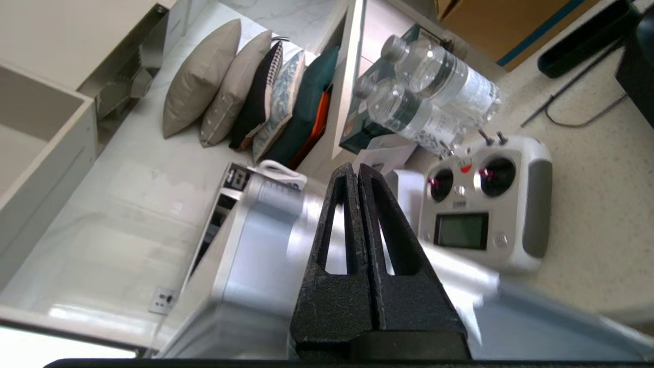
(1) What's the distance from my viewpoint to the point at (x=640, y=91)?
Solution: 30.1 centimetres.
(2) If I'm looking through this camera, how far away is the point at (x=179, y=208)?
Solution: 141.5 centimetres.
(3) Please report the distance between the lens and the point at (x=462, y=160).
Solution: 42.6 centimetres.
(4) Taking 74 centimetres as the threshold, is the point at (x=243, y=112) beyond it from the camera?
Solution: Yes.
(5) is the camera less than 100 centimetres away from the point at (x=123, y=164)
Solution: No.
